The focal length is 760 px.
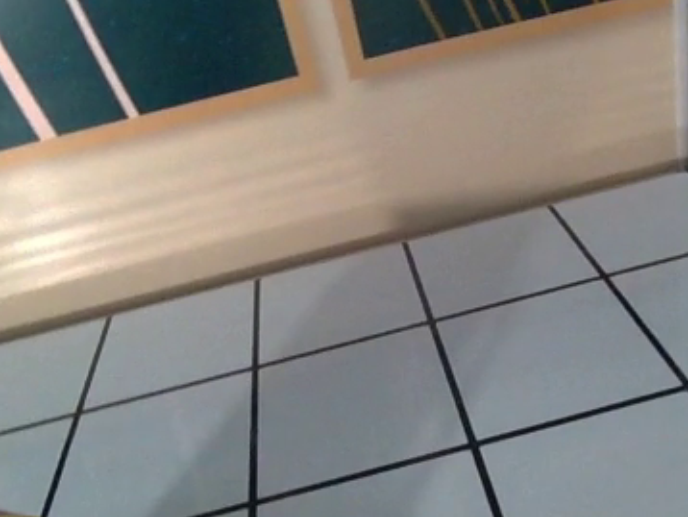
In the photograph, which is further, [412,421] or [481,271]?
[481,271]

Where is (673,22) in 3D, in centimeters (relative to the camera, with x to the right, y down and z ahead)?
(22.0, -15.8, 49.3)

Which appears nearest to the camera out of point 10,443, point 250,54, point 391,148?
point 10,443

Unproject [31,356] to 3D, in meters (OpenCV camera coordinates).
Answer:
(-0.195, 0.062, 0.490)

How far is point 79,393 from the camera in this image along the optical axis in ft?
1.45

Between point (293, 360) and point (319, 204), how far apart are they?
0.471 ft

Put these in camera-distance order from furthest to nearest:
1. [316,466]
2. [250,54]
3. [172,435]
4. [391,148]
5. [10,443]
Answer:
1. [391,148]
2. [250,54]
3. [10,443]
4. [172,435]
5. [316,466]

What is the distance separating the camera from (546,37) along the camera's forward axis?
0.49 metres

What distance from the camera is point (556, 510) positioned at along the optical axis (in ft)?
0.95

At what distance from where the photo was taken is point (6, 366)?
1.594 ft

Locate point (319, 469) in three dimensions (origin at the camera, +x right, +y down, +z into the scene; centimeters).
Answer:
(-1.0, 9.5, 34.1)

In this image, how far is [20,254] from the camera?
0.53 meters

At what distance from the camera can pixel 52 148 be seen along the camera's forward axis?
498 millimetres

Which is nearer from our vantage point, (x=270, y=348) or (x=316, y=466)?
(x=316, y=466)

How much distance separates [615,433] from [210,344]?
0.783 feet

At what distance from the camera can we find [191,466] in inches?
14.34

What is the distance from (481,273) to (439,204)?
0.10 meters

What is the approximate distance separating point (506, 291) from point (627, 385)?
0.10 m

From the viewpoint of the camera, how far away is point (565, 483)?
0.30m

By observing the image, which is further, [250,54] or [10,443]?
[250,54]

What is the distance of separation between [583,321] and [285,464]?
167mm

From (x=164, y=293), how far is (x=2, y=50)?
182 mm

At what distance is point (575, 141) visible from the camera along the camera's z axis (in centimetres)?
52.2
